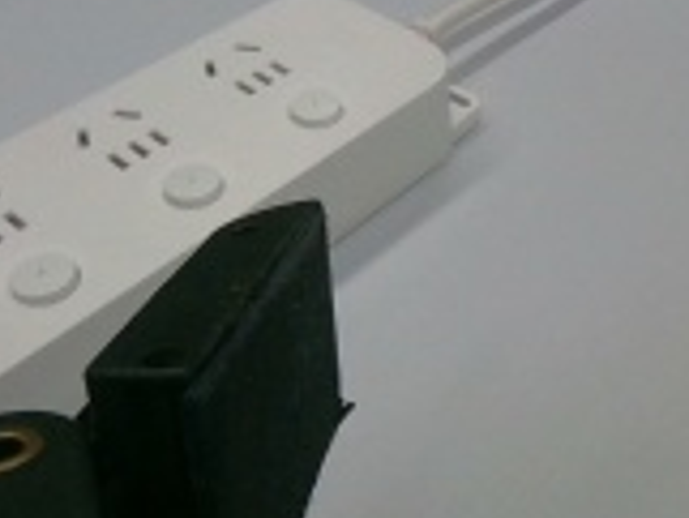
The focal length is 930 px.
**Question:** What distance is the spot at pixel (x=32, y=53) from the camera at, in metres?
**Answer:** 0.353 metres.

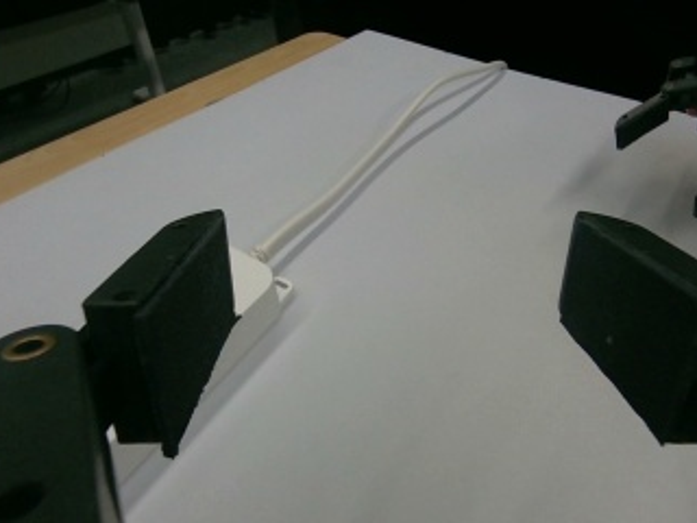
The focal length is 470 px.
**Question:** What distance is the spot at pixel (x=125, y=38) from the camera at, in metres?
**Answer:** 1.804 metres.

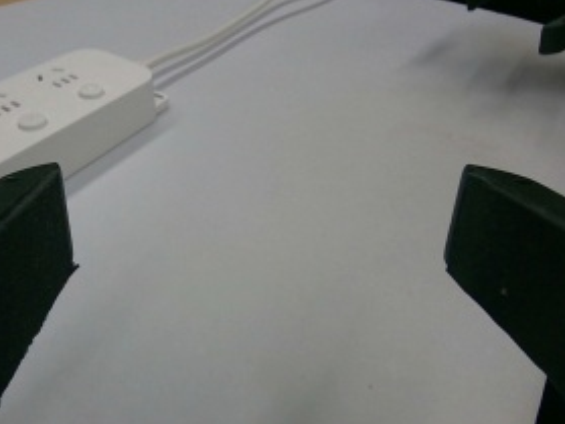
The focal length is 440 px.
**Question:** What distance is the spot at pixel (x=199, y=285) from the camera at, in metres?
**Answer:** 0.197 metres.

